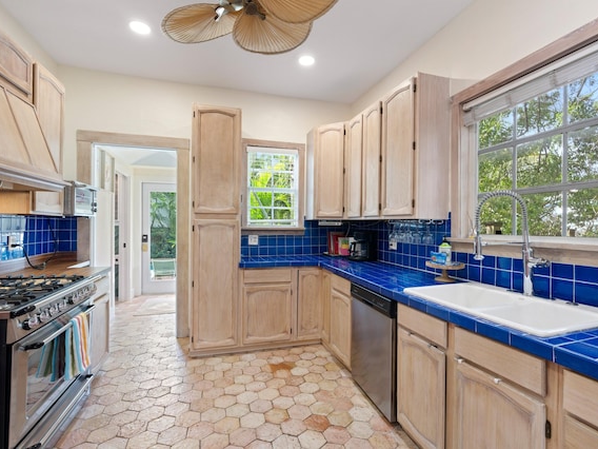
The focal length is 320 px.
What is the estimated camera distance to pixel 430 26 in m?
2.37

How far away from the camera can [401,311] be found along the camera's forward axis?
1.84 m

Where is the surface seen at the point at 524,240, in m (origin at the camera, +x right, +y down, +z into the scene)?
(1.17, 0.08, 1.59)

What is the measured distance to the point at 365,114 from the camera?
283 centimetres

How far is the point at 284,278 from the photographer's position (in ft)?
10.3

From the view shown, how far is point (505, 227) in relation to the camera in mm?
2031

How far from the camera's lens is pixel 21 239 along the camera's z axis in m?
2.64

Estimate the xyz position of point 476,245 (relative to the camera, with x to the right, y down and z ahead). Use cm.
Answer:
(98, 11, 170)

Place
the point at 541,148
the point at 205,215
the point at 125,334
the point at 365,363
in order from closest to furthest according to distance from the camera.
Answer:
the point at 541,148, the point at 365,363, the point at 205,215, the point at 125,334

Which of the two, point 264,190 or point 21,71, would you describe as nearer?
point 21,71

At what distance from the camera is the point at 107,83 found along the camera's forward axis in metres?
3.20

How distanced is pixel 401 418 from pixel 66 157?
3.61m

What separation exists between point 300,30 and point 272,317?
246 cm

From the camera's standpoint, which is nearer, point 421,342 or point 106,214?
point 421,342

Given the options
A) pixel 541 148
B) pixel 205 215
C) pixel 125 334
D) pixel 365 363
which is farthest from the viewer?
pixel 125 334

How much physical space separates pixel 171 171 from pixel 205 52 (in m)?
3.13

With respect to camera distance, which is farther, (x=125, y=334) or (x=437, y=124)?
(x=125, y=334)

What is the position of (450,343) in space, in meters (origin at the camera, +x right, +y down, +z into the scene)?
(0.73, 0.57, 1.50)

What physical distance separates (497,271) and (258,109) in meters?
2.89

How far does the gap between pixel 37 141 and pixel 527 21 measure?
3068 mm

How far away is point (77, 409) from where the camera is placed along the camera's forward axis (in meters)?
2.19

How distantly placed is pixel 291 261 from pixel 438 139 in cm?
172

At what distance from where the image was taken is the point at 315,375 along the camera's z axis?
265cm
